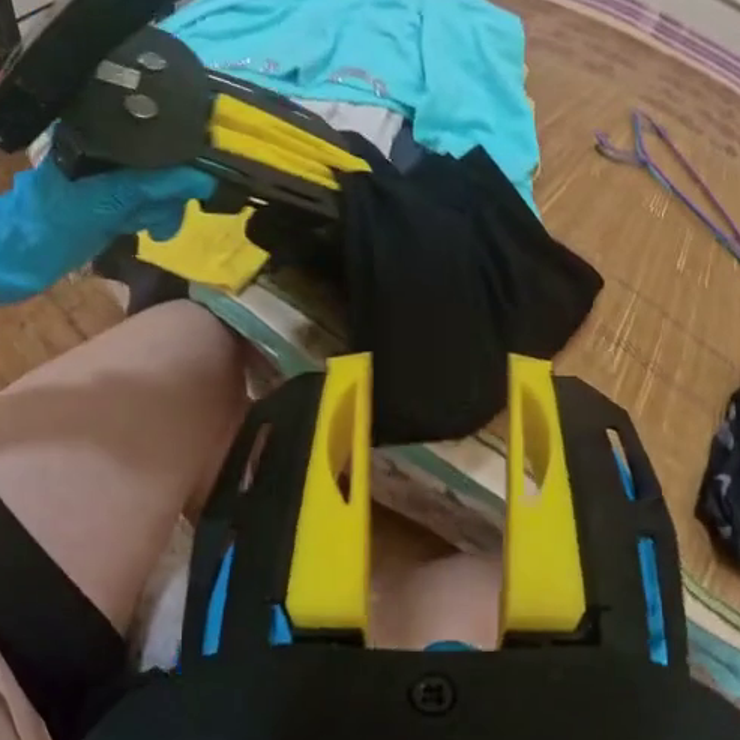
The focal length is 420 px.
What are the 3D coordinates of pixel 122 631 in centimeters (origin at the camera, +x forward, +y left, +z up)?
(28.2, 21.3, -21.4)

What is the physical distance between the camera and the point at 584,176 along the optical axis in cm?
59.2

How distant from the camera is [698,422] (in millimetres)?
374

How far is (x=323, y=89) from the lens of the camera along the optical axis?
20.11 inches

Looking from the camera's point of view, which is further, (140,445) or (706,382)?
(706,382)

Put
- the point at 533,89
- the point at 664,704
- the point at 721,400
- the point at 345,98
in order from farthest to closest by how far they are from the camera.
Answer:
the point at 533,89, the point at 345,98, the point at 721,400, the point at 664,704

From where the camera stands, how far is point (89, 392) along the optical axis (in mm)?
327

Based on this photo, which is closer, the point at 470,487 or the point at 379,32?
the point at 470,487

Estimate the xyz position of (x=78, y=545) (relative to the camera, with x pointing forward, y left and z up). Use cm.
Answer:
(26.8, 22.7, -13.2)

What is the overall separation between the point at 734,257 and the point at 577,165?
1.079ft

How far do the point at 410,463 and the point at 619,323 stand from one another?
0.29 m

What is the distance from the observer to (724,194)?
0.65m

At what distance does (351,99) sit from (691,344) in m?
0.56

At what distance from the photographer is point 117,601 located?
0.926 ft

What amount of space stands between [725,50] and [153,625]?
99.25 inches

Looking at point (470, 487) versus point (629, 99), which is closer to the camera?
point (470, 487)

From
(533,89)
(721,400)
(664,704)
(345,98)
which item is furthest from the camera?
(533,89)

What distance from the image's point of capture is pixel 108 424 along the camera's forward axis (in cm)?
32.3

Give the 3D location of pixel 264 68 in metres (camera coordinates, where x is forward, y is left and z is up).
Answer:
(0.520, 0.168, 0.437)

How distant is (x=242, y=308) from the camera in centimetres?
41.0

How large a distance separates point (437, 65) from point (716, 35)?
1.83m

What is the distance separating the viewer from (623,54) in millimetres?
1100

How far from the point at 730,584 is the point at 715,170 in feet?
3.02
